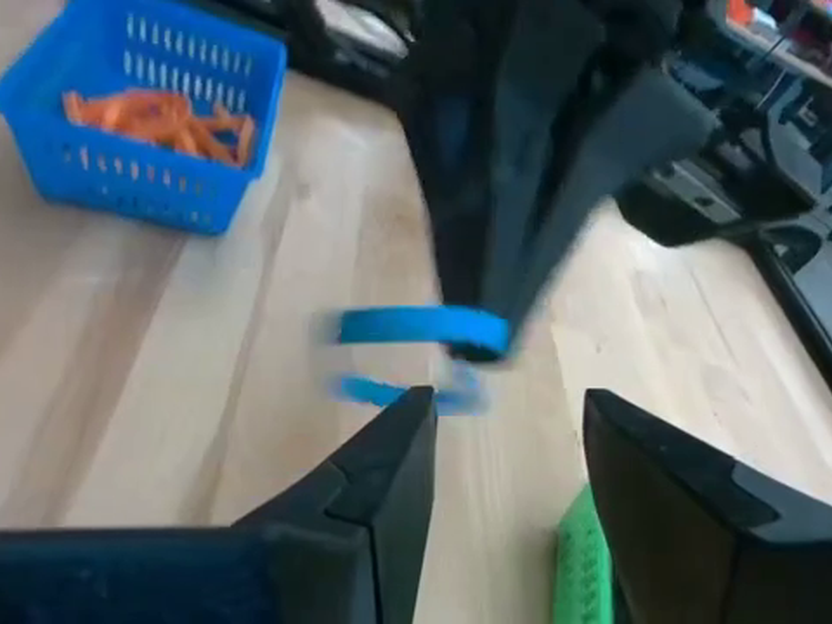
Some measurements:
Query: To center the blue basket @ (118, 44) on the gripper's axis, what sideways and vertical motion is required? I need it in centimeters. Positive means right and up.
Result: -21, 9
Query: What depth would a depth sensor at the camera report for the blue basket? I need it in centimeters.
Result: 33
